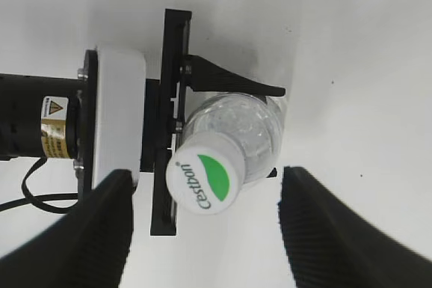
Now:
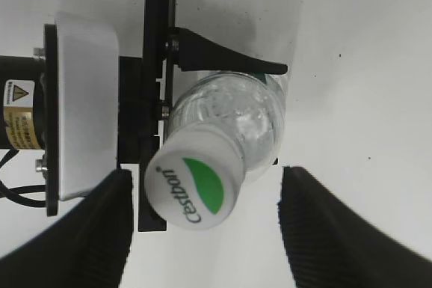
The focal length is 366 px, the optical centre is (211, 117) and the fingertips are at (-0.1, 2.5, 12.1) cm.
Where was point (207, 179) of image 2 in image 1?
[217, 172]
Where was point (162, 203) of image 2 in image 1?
[179, 192]
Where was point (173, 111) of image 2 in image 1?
[186, 125]
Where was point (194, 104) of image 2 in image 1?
[205, 117]
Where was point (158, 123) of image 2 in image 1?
[171, 136]
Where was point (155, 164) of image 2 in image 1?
[174, 160]
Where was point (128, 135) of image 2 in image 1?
[147, 145]
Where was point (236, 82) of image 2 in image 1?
[241, 101]
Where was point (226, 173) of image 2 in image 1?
[232, 168]
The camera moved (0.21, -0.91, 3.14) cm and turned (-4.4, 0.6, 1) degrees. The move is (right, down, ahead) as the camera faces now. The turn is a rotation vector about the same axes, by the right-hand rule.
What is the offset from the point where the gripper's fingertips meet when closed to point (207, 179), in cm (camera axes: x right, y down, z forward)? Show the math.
Same point in image 1: (217, 172)
Lens distortion: small
Without the rotation = (217, 172) rotated by (4.4, -0.6, -1) degrees = (214, 143)
Parallax in y = 143 − 179 = -36 px
Pixels from centre = 143 − 117 = 26 px
Depth = (focal length × move down − pixels from centre × move ahead) / parallax = (366 × (-0.91) − 26 × 3.14) / (-36) = (-333.06 − 81.64) / (-36) = -414.7 / (-36) = 11.5 cm
Right of the camera = (x − centre x) × depth / focal length = (207 − 211) × 11.5 / 366 = -0.1 cm
Down from the camera = (y − centre y) × depth / focal length = (179 − 117) × 11.5 / 366 = 1.9 cm
From the fingertips = (right, down, depth) − fingertips = (-0.1, 1.9, 11.5) − (-0.1, 2.5, 12.1) = (0.0, -0.6, -0.6) cm
Between the fingers? yes
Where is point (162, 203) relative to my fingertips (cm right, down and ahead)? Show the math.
Same point in image 1: (179, 192)
Lens distortion: small
Without the rotation = (179, 192) rotated by (4.4, -0.6, -1) degrees = (177, 164)
Parallax in y = 164 − 203 = -39 px
Pixels from centre = 164 − 117 = 47 px
Depth = (focal length × move down − pixels from centre × move ahead) / parallax = (366 × (-0.91) − 47 × 3.14) / (-39) = (-333.06 − 147.58) / (-39) = -480.64 / (-39) = 12.3 cm
Right of the camera = (x − centre x) × depth / focal length = (162 − 211) × 12.3 / 366 = -1.6 cm
Down from the camera = (y − centre y) × depth / focal length = (203 − 117) × 12.3 / 366 = 2.9 cm
From the fingertips = (right, down, depth) − fingertips = (-1.6, 2.9, 12.3) − (-0.1, 2.5, 12.1) = (-1.5, 0.4, 0.2) cm
Between the fingers? yes
